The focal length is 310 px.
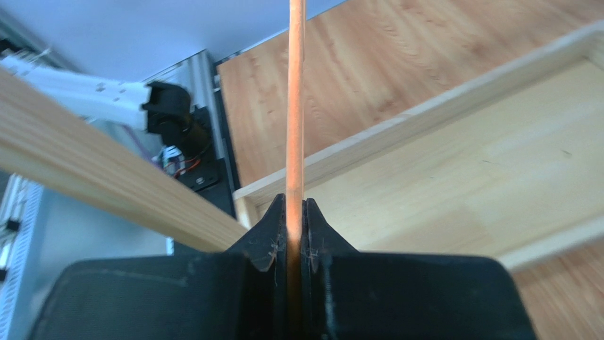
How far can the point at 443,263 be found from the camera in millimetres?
34

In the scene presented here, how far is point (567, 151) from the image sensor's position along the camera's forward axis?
385 mm

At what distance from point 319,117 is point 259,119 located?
0.123m

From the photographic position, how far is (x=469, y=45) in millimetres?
521

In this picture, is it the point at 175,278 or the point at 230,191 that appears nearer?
the point at 175,278

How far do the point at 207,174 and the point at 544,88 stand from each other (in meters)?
0.554

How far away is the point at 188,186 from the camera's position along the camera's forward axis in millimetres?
566

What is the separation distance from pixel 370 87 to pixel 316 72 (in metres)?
0.123

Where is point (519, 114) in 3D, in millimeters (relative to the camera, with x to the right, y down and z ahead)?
(315, -77, 428)

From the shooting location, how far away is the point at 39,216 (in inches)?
26.69

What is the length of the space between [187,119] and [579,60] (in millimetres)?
598

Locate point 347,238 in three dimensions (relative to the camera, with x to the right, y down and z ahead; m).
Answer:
(0.069, 0.098, 0.427)

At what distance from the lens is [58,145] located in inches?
6.20

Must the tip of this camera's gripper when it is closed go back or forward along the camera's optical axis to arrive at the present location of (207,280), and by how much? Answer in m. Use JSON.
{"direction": "back", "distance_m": 0.117}

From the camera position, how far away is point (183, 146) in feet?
1.801

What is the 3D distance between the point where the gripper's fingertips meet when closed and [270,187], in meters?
0.317

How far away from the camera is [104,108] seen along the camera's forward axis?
18.31 inches

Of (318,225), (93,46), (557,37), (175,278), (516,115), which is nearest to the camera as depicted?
(175,278)

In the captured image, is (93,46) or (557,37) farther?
(93,46)

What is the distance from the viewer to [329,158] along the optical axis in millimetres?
452

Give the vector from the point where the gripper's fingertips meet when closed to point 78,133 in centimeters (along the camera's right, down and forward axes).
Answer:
(-12.6, -3.7, 2.4)

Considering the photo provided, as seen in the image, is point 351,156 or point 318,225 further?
point 351,156

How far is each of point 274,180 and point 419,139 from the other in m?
0.228

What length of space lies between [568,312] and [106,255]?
27.44 inches

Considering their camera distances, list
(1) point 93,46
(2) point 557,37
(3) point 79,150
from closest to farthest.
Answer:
(3) point 79,150 → (2) point 557,37 → (1) point 93,46

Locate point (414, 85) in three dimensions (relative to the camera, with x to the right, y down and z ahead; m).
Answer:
(0.200, -0.143, 0.519)

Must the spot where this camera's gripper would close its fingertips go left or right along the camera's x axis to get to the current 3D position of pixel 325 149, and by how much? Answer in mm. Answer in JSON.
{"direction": "right", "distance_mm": 42}
